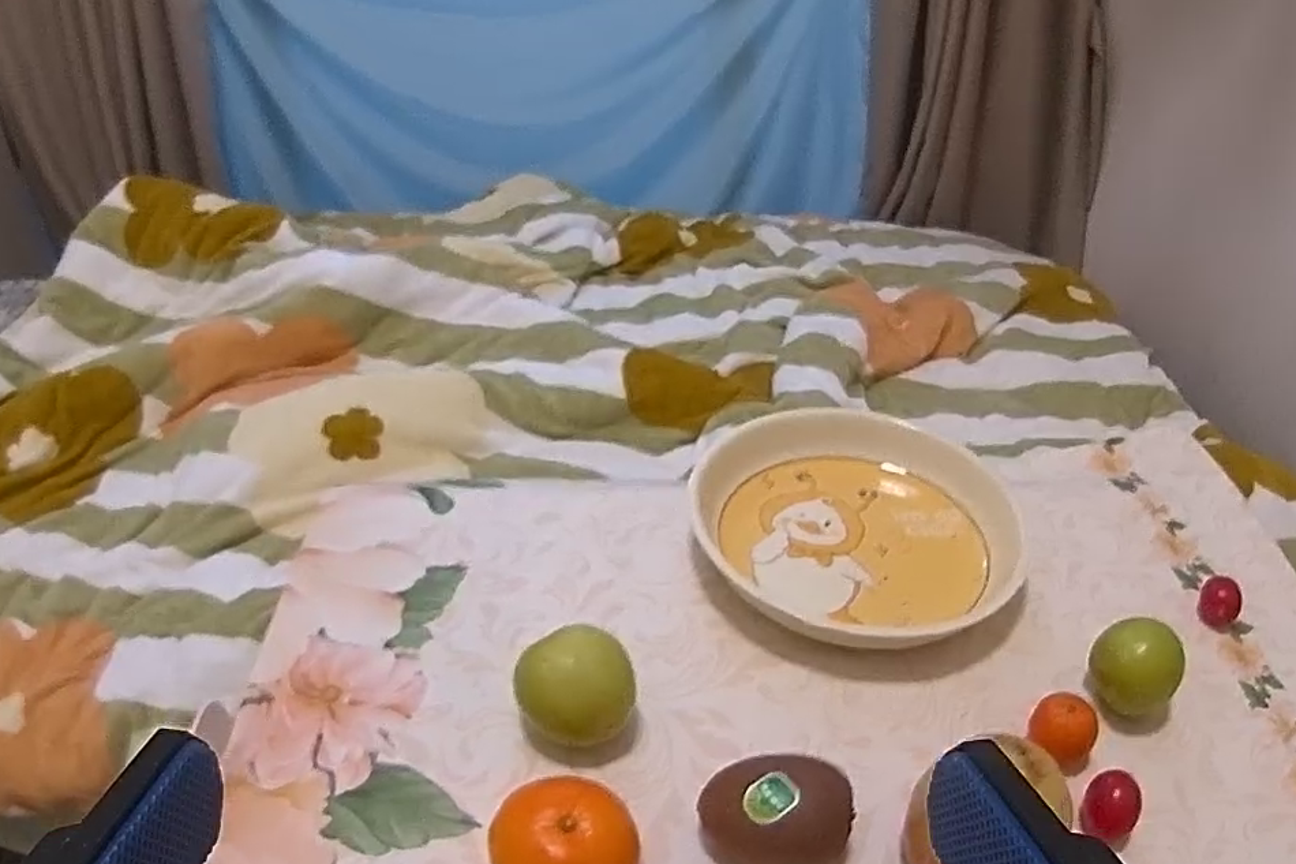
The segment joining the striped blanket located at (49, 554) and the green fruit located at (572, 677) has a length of 0.704 m.
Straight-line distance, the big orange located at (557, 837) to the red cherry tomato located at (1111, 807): 0.246 m.
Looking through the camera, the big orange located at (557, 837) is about 0.298 m away.
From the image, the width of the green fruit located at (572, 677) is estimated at 0.052 m.
